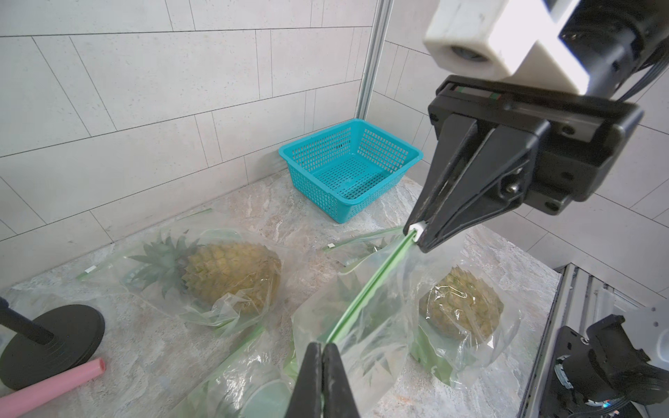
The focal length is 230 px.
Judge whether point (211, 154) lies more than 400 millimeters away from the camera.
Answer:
Yes
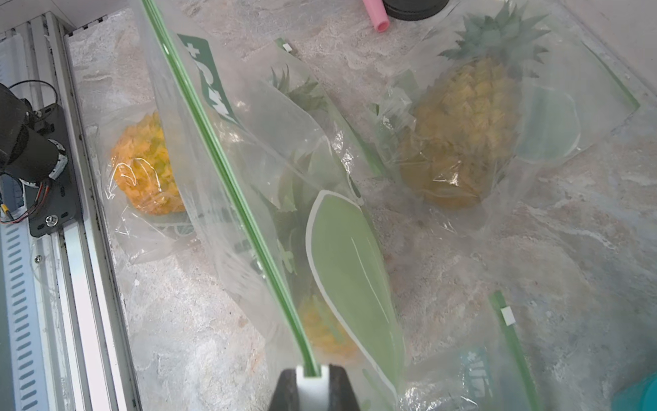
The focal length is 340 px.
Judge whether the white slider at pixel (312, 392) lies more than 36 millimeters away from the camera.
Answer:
Yes
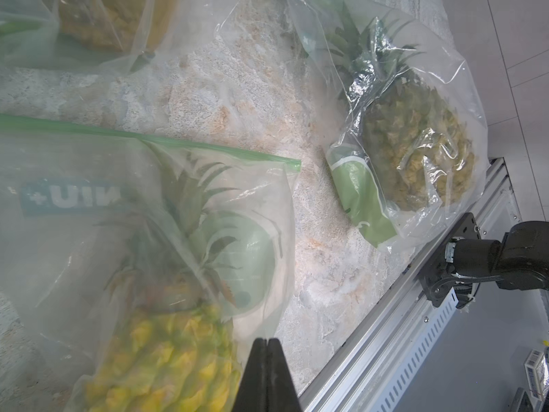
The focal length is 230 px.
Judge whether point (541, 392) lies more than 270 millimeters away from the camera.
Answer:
Yes
